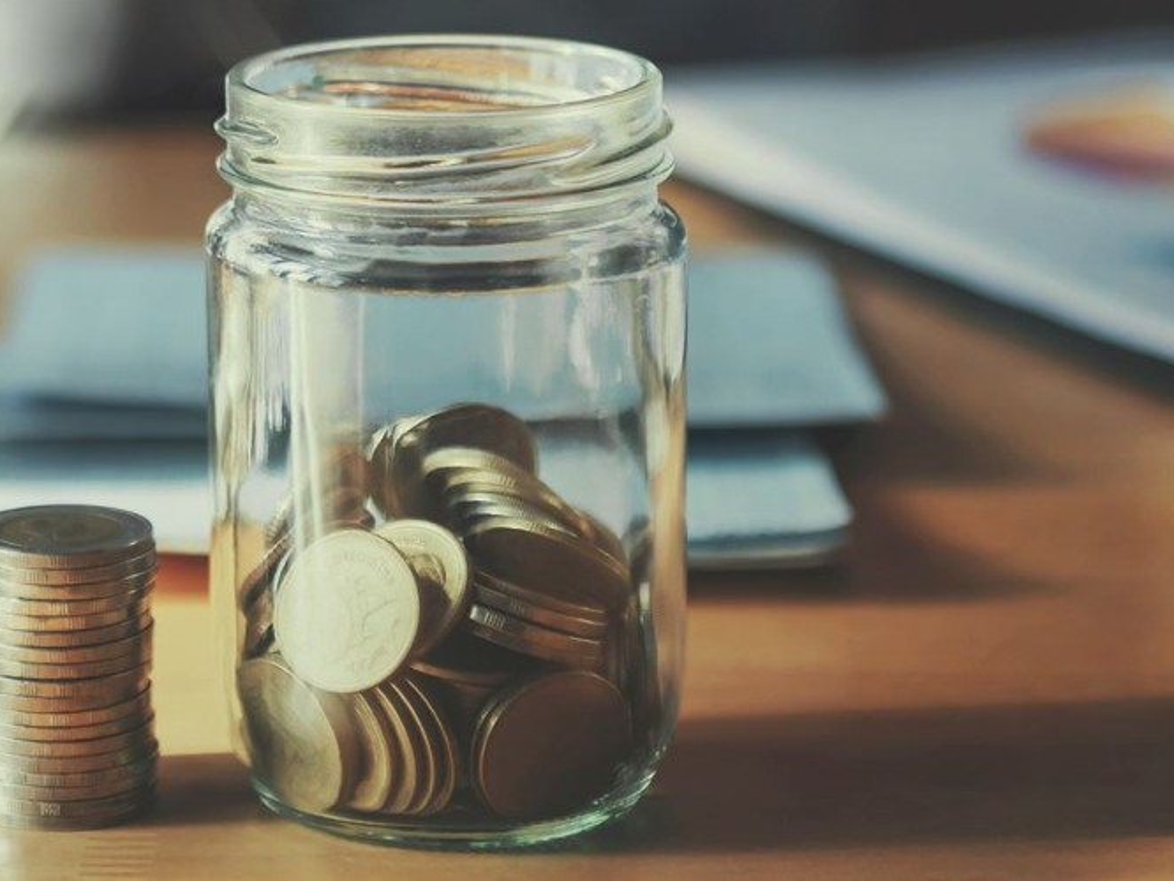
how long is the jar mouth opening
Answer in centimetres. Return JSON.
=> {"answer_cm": 6}
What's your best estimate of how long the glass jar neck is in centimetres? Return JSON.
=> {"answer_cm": 6}
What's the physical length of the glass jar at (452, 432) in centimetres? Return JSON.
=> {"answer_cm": 10}
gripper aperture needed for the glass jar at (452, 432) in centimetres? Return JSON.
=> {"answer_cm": 6}
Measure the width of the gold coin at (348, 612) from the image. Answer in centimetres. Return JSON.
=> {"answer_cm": 2}
